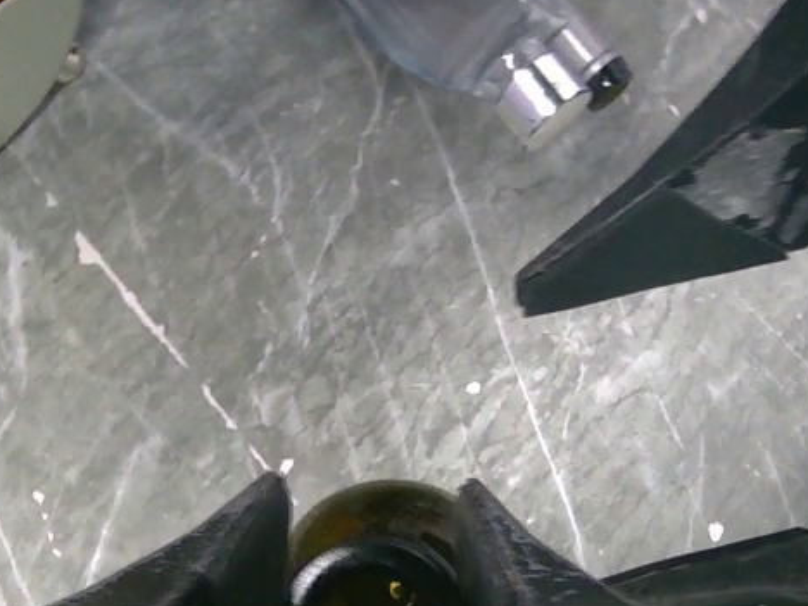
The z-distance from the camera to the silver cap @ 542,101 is 29 cm.
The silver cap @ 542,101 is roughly 3 cm across.
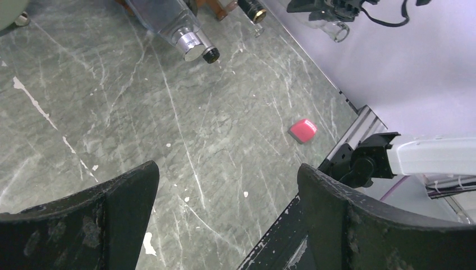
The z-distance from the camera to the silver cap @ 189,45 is 31 cm.
